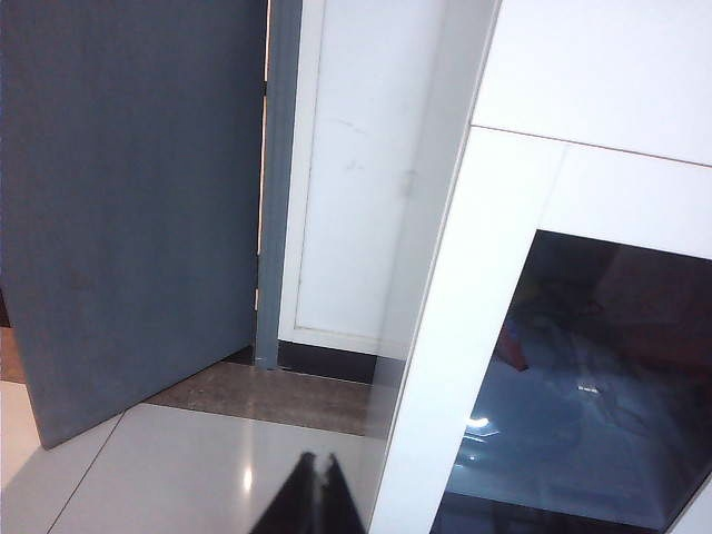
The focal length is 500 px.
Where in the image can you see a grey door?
(134, 199)

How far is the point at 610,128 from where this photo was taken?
35.0 centimetres

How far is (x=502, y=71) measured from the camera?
344mm
